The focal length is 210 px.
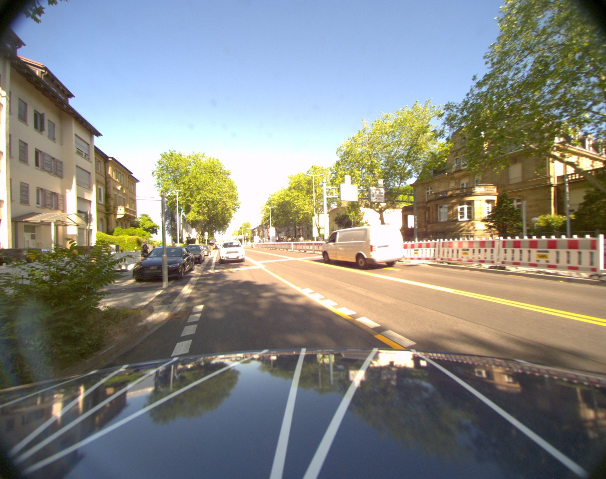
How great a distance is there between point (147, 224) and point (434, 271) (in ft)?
123

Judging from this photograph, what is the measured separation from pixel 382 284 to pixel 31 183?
24.0 meters

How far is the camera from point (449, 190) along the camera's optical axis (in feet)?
89.2

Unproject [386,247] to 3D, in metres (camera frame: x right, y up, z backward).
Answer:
(3.12, -0.21, -8.11)

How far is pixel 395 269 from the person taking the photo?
9763 millimetres

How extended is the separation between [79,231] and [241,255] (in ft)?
53.0

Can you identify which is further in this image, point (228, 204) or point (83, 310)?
point (228, 204)

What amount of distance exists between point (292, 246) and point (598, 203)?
27000 millimetres

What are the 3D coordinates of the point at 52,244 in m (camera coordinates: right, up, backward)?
(-19.85, -0.25, -16.75)

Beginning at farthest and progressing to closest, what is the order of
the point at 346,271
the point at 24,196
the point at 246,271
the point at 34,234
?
the point at 34,234 → the point at 24,196 → the point at 246,271 → the point at 346,271

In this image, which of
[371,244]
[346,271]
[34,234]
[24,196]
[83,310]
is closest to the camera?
[83,310]

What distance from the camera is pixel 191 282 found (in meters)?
9.29

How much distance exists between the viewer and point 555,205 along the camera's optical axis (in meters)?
22.1

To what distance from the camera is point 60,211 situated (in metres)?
17.8

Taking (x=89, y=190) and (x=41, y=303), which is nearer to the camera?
(x=41, y=303)

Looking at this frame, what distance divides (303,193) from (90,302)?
4430 centimetres

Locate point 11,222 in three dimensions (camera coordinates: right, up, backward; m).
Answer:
(-17.39, 1.14, -12.65)

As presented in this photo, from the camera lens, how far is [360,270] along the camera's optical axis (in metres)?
10.2

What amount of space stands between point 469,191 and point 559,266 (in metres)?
17.0

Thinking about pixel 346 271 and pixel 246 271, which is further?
pixel 246 271

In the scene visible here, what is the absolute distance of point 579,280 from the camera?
718 centimetres

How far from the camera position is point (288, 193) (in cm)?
5483

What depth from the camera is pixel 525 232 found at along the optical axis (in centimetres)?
1672
